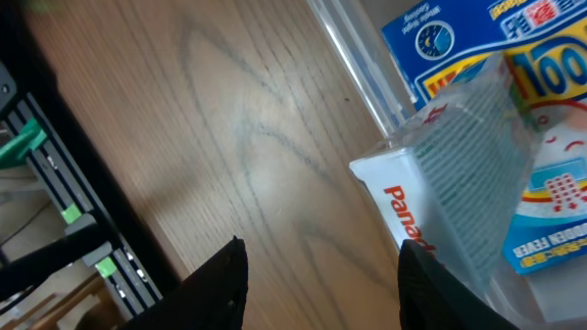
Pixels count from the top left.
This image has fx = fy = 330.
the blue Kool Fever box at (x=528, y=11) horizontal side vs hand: right
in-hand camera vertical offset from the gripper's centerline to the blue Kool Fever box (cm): 6.3 up
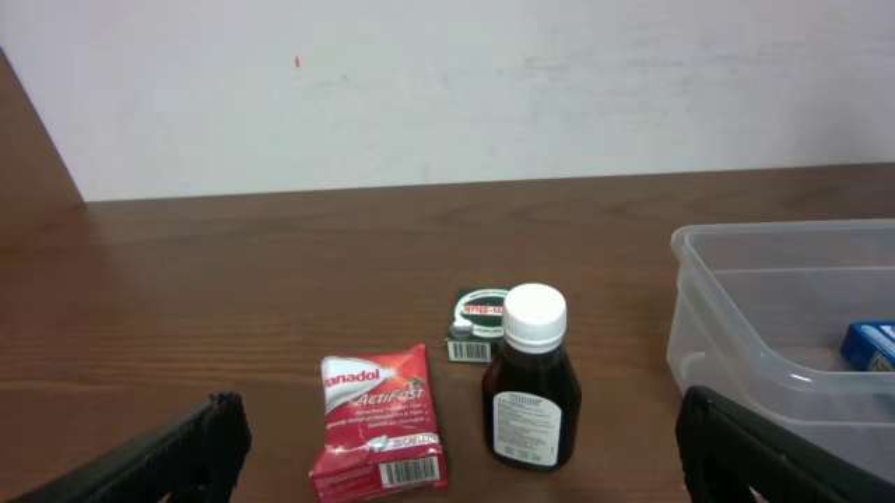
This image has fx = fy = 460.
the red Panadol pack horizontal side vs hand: left
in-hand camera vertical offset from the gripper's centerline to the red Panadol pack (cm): 12.9 down
